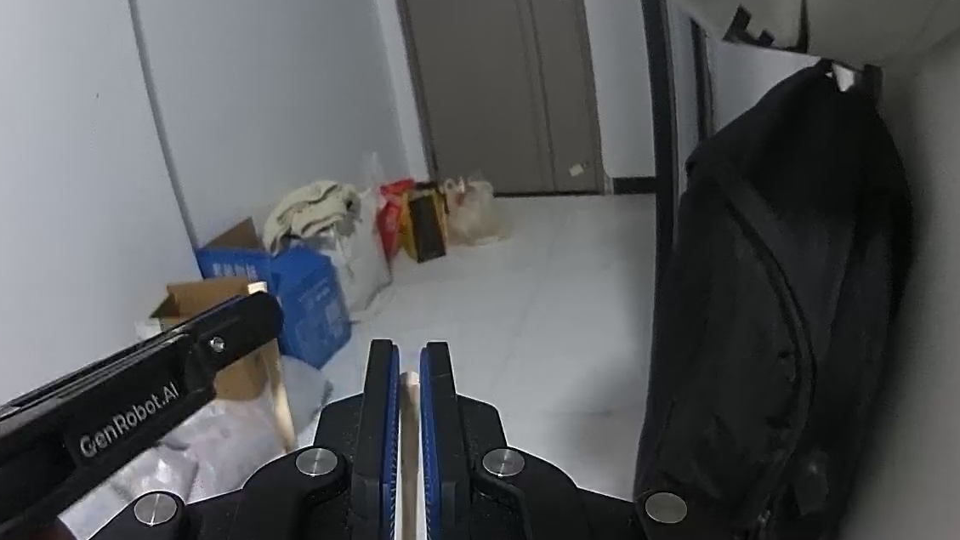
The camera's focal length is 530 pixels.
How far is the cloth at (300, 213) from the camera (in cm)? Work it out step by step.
Real size ≈ 28.8 cm
Edge pixels: (263, 231), (355, 189)
Apparent size = √((355 − 263)² + (231 − 189)²) = 101 px
Depth = focal length × real size / apparent size = 530 × 28.8 / 101 = 151.1 cm
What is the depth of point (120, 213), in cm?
108.6
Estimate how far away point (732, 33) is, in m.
0.190
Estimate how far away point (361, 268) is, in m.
1.553
